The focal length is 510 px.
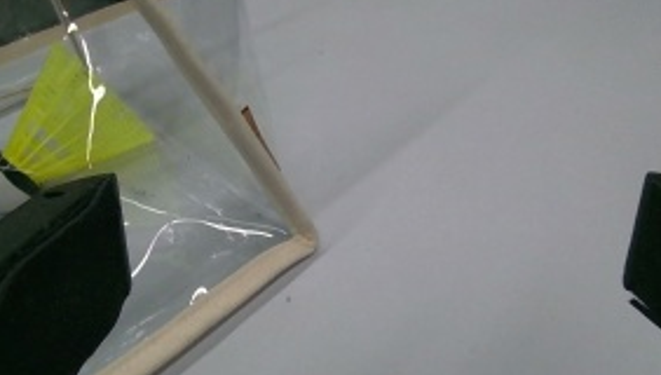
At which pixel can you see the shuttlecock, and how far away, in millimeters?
(69, 132), 268 millimeters

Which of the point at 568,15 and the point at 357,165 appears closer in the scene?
the point at 357,165

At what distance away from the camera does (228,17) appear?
0.403 m

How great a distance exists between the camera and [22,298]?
0.065 m

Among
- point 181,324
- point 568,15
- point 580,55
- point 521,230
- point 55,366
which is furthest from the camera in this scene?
point 568,15

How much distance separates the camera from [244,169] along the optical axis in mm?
253

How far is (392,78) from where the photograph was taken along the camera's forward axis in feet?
1.004

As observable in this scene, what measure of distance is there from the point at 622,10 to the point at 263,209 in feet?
0.955

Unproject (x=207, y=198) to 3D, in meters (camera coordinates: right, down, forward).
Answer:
(-0.057, 0.005, 0.240)

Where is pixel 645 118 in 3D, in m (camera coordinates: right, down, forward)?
(0.159, -0.035, 0.252)

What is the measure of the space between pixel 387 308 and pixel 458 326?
0.025 m

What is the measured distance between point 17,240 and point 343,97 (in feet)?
0.787

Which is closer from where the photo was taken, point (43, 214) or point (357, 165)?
point (43, 214)

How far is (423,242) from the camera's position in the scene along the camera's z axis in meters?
0.205

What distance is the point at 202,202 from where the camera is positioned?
23.7 cm

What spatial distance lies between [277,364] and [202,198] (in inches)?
3.83

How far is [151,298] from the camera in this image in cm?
19.5

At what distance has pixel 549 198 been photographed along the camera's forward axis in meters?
0.217
